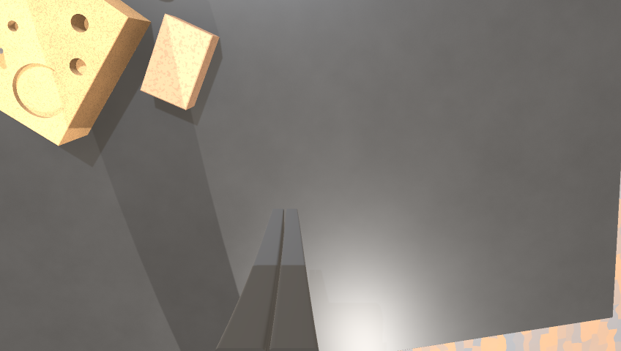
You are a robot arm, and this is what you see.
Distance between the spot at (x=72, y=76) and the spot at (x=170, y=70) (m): 0.071
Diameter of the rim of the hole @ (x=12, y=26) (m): 0.008
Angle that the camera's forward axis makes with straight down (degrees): 17
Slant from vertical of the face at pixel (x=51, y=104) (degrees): 90
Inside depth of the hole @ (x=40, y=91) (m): 0.004
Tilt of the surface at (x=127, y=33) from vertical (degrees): 0
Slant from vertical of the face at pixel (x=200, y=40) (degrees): 90
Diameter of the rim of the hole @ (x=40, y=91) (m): 0.041
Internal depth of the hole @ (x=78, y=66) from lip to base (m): 0.009
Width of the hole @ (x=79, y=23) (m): 0.013
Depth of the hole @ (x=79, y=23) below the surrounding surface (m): 0.018
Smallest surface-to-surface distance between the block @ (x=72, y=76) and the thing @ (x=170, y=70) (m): 0.017
